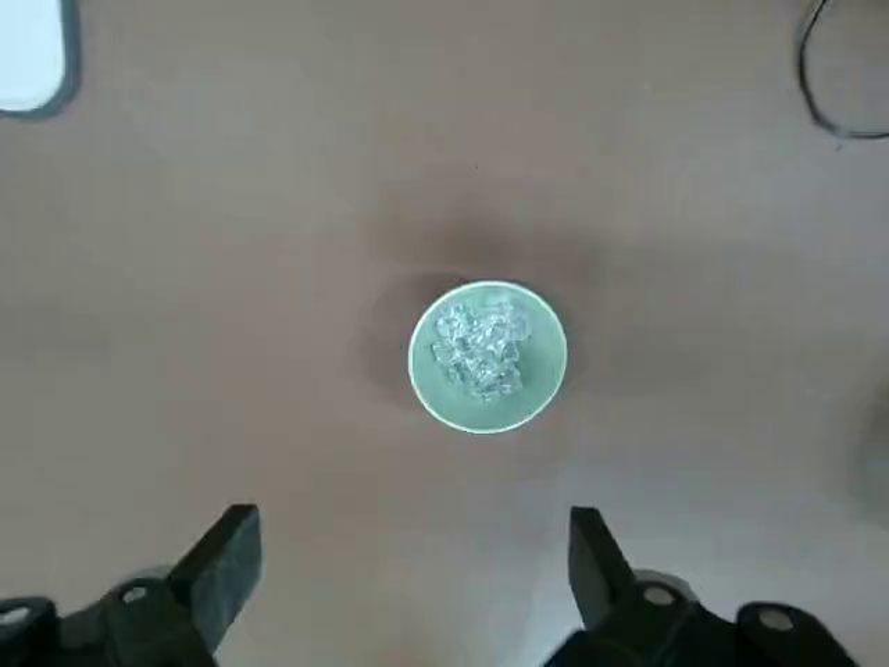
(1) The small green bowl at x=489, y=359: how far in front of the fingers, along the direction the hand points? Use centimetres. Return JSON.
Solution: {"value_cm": 27.7}
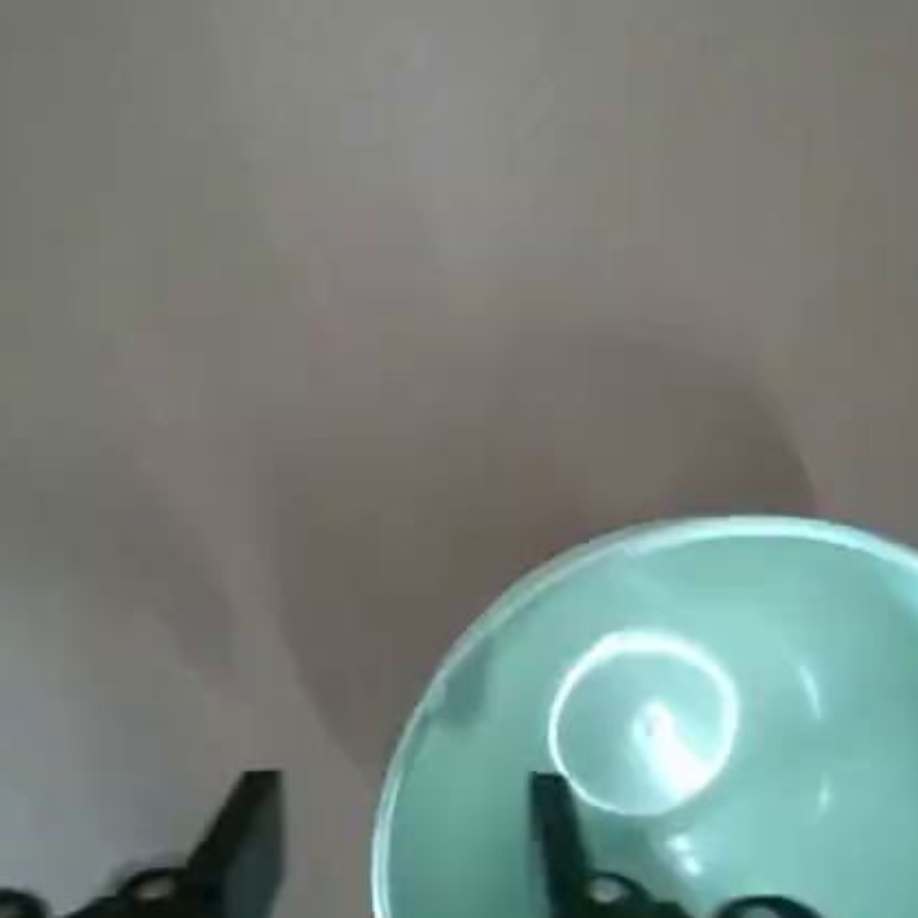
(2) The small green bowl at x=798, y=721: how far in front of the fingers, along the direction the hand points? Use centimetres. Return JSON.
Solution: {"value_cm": 2.4}
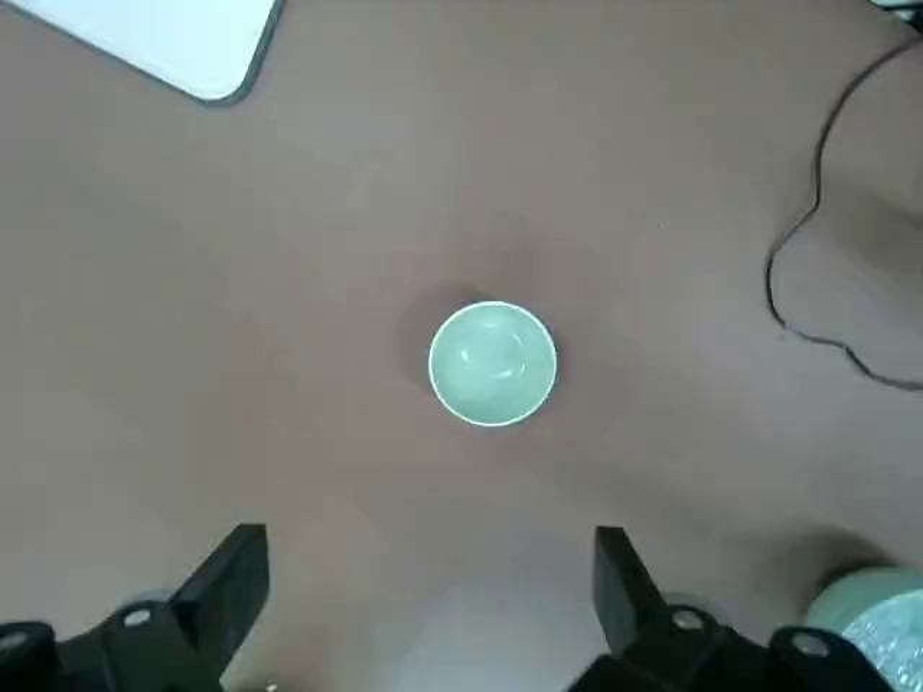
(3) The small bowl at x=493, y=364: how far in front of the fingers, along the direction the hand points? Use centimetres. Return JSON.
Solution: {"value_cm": 41.4}
